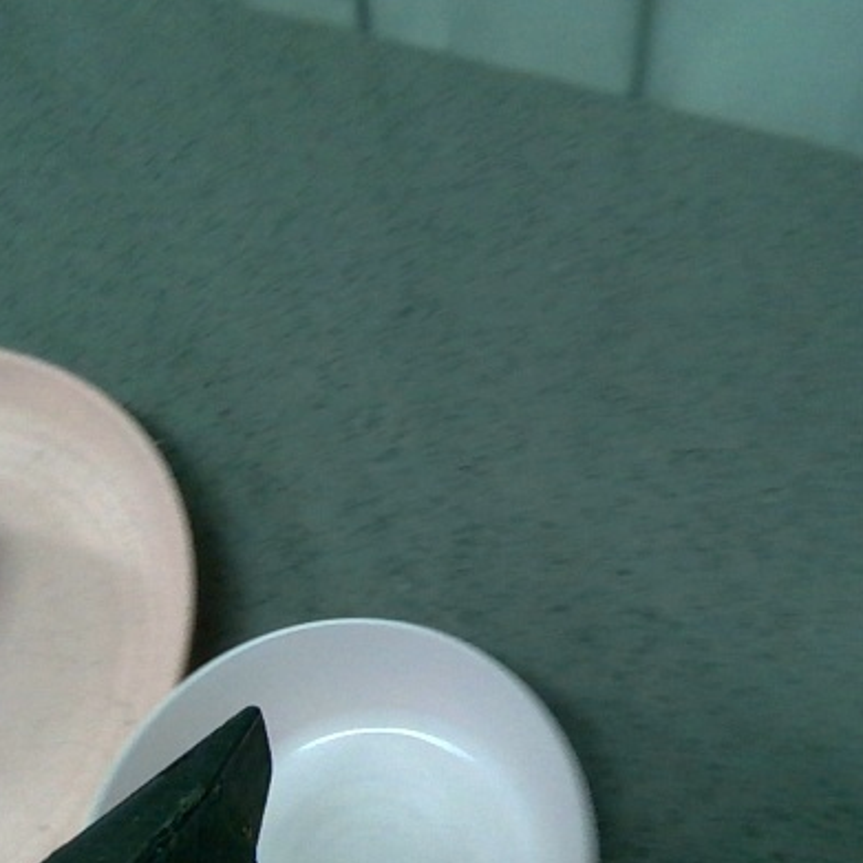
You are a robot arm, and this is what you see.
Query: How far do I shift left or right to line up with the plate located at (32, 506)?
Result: Left by 188 mm.
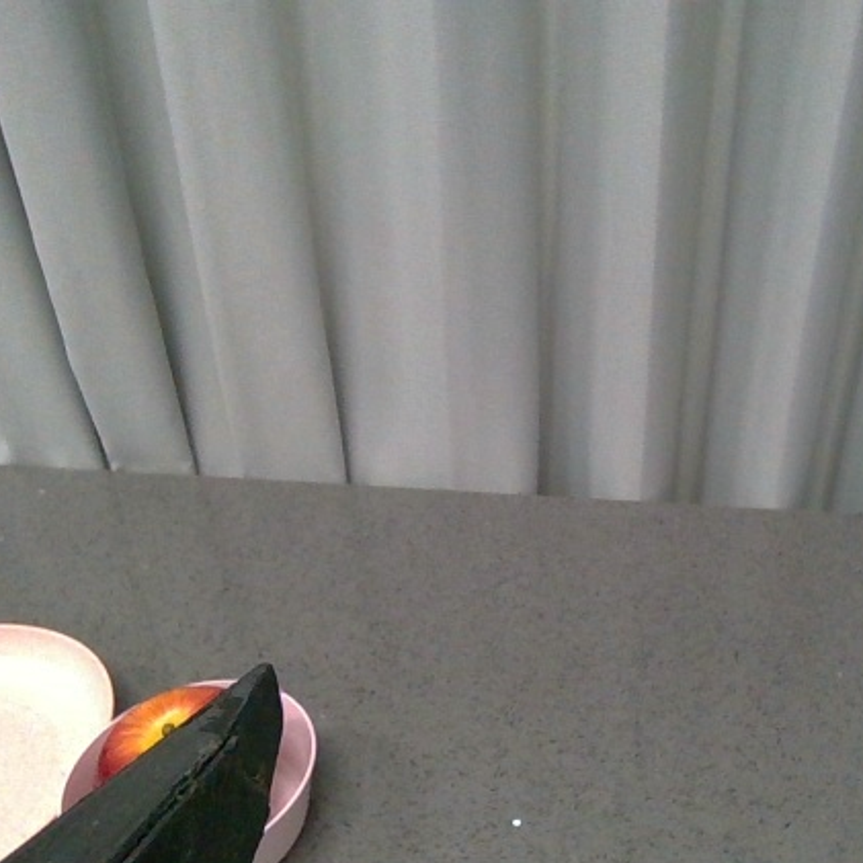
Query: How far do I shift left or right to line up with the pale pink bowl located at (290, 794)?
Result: Left by 134 mm.
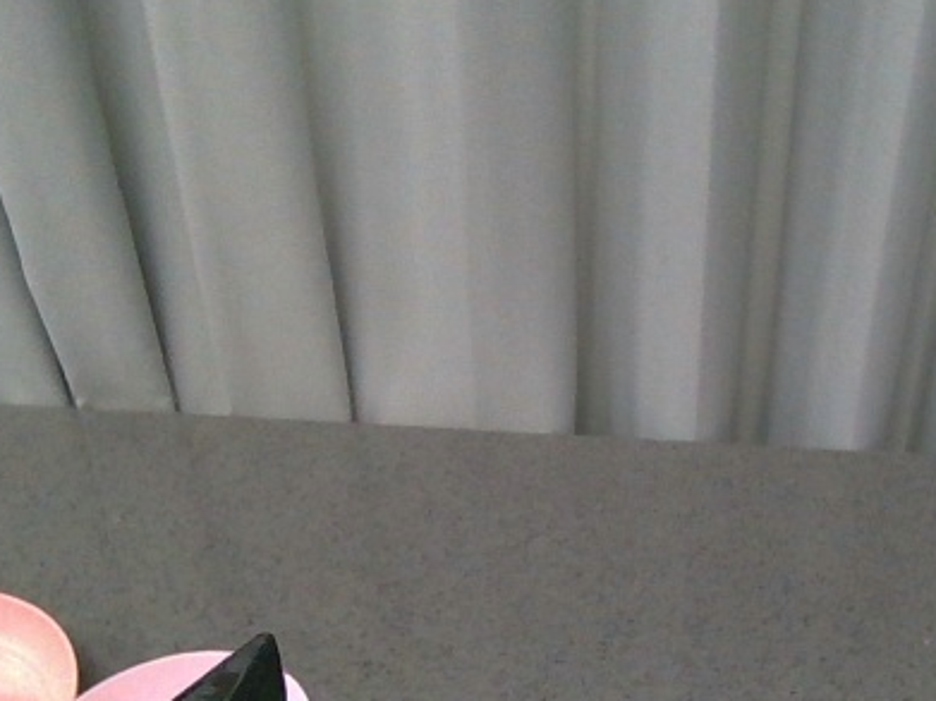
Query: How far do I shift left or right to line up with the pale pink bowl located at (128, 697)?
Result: Left by 219 mm.
